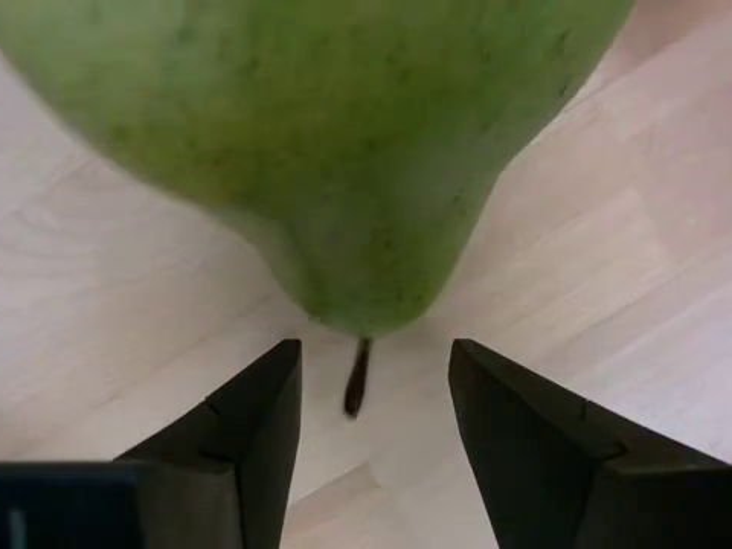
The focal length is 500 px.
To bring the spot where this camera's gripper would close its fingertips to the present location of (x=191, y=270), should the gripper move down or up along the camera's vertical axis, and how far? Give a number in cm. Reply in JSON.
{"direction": "up", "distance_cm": 2.1}

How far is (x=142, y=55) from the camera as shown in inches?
1.80

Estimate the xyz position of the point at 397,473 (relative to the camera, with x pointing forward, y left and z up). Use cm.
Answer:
(14.3, -0.9, -5.7)

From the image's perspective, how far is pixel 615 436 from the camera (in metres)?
0.07

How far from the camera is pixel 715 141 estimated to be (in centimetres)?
13.0

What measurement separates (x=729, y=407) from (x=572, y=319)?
62 mm

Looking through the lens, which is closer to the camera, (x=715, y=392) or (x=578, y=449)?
(x=578, y=449)

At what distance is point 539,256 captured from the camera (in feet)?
0.43

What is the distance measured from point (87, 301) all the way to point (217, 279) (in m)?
0.03

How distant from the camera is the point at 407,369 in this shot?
0.440 feet

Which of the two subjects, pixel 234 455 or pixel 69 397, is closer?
pixel 234 455

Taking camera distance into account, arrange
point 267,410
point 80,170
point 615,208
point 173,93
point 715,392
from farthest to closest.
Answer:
1. point 715,392
2. point 615,208
3. point 80,170
4. point 267,410
5. point 173,93

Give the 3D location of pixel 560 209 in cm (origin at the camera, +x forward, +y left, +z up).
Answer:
(12.8, -4.8, 1.6)

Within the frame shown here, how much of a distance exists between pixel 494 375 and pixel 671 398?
0.10 m

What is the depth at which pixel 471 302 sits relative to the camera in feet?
0.43

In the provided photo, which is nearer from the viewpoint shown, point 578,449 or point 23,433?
point 578,449

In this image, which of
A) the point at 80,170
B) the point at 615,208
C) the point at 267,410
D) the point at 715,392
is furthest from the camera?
the point at 715,392

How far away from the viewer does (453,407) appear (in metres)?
0.10

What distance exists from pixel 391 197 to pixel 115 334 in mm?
89

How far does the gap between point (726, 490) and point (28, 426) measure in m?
0.14

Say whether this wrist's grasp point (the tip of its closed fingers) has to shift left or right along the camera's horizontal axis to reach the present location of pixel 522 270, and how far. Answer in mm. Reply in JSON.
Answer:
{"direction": "right", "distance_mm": 39}

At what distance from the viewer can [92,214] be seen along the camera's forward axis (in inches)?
4.34

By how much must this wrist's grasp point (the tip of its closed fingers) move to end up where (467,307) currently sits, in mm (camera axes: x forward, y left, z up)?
(22, -25, 11)

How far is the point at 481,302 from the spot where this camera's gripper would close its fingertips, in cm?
3.9

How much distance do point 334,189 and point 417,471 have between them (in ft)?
0.36

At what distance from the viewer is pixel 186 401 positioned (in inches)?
4.98

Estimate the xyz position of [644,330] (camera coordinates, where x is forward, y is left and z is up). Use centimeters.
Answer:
(14.3, -7.7, -1.5)
